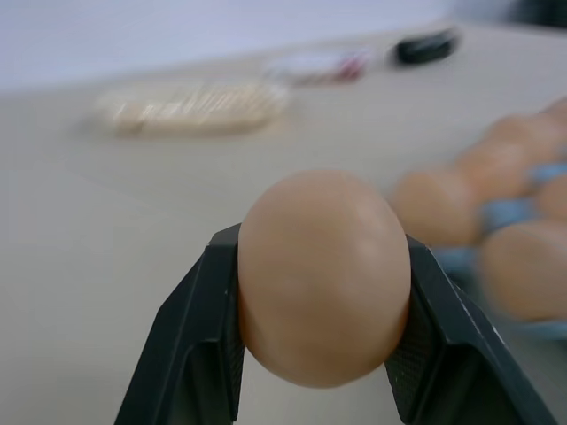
Operator: distance from camera to the egg near (324, 275) (cm)?
Robot: around 6.2 cm
Operator: Of the spot at (353, 68) and the spot at (444, 282), which lies nearer to the camera?
Robot: the spot at (444, 282)
Operator: Tell me the depth offset from the spot at (250, 320) to the spot at (558, 311). Answer in cm.
Robot: around 4.8 cm
Operator: Tell me: the spot at (166, 299) or the spot at (494, 196), which is nearer the camera?
Robot: the spot at (166, 299)
Operator: I need the actual distance from the spot at (444, 282) to the egg near (324, 275), not the on-screen one. Answer in cm.
Robot: around 2.4 cm
